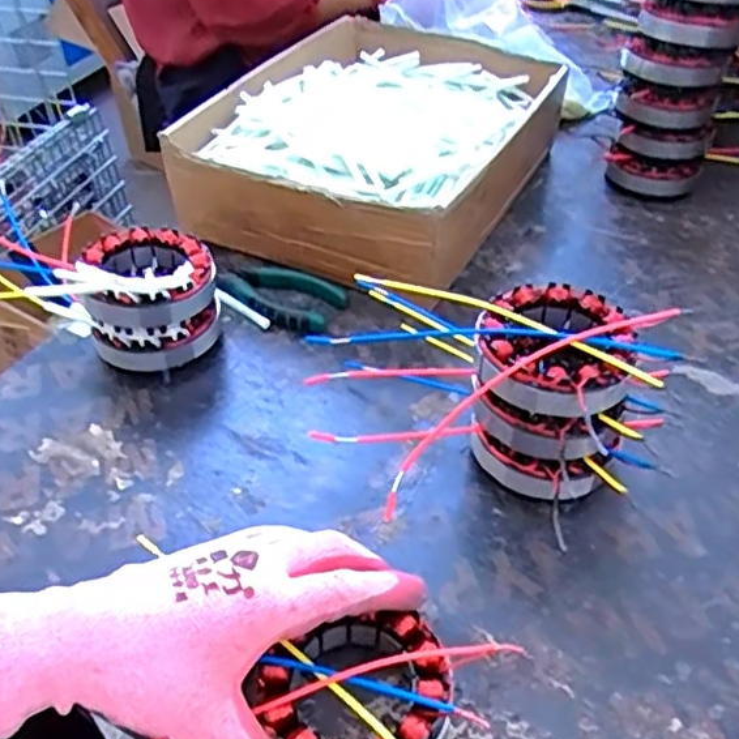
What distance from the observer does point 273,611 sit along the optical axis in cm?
32.0

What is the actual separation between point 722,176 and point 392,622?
578 millimetres

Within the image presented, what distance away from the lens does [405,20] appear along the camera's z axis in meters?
0.767

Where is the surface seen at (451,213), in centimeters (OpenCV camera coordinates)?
(5.7, -10.9, 53.3)

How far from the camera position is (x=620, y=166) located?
69.9cm

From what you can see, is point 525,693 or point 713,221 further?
point 713,221

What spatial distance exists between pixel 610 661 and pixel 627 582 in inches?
1.90

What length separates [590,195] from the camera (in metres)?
0.709

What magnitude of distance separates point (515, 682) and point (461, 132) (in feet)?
1.435

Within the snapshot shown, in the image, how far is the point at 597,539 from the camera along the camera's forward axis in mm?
432

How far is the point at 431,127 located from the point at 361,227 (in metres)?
0.151

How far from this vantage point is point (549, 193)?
2.353ft

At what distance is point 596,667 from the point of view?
377 mm

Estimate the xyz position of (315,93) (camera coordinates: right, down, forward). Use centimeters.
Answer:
(-4.9, -24.8, 68.5)

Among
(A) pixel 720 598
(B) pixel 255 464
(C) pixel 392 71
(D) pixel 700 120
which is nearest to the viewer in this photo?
(A) pixel 720 598

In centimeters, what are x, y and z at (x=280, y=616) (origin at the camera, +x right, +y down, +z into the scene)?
(-3.7, 10.3, 32.2)

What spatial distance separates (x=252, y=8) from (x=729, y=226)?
621mm

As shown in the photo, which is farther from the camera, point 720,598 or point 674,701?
point 720,598

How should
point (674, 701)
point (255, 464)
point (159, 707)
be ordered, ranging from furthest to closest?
point (255, 464)
point (674, 701)
point (159, 707)

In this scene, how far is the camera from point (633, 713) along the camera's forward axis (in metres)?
0.360

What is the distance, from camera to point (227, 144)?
628 millimetres

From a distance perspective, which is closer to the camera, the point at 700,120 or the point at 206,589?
the point at 206,589

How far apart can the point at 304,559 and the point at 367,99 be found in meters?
0.465
